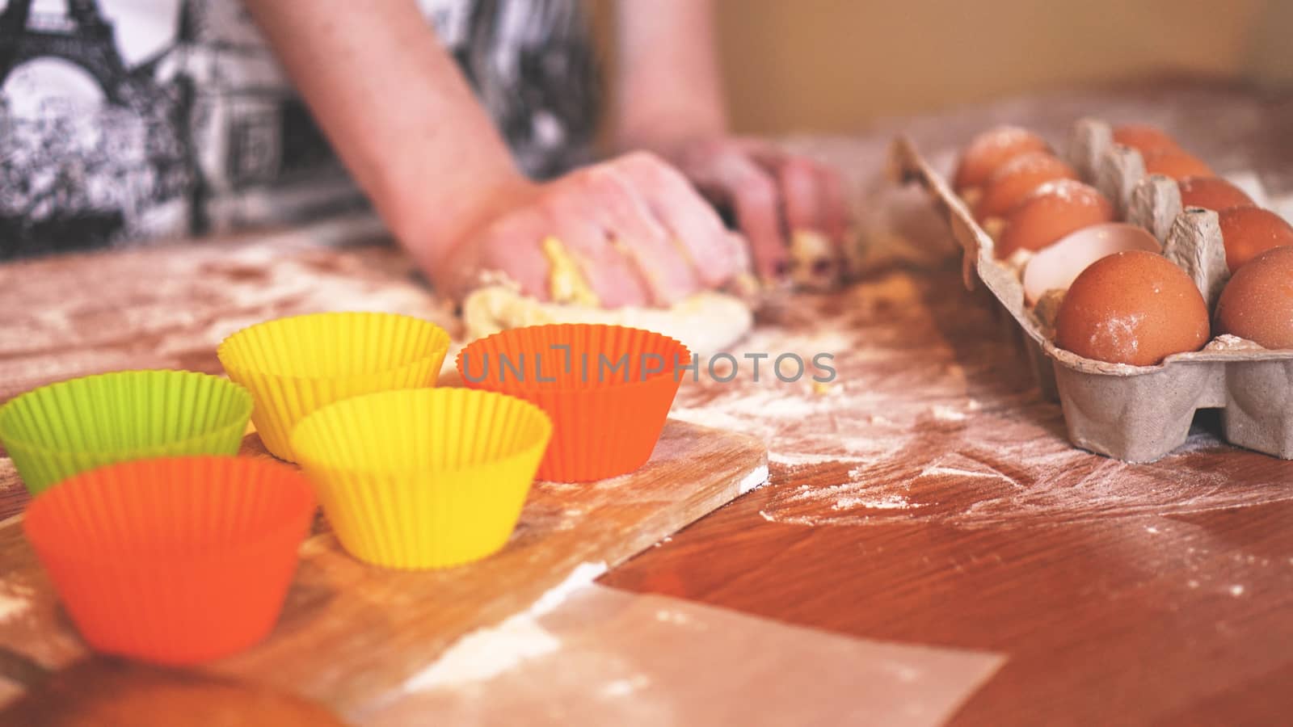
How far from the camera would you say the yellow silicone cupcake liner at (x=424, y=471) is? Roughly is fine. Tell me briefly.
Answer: From the lens, the yellow silicone cupcake liner at (x=424, y=471) is about 42 centimeters away.
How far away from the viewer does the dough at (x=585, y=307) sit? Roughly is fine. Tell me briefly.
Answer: The distance from the camera to the dough at (x=585, y=307) is 62 centimeters.
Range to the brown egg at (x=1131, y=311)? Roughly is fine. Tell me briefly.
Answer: The z-distance from the camera to the brown egg at (x=1131, y=311) is 48 centimeters.
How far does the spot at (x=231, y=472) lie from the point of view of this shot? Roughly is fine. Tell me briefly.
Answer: The range from the camera to the spot at (x=231, y=472) is 42 centimeters.
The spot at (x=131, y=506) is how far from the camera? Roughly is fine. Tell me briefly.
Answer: The z-distance from the camera to the spot at (x=131, y=506) is 41 centimeters.
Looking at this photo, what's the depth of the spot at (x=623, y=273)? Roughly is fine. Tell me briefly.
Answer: Looking through the camera, the spot at (x=623, y=273) is about 64 centimeters away.
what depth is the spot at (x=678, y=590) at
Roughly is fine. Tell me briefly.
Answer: The spot at (x=678, y=590) is at a depth of 43 centimeters.
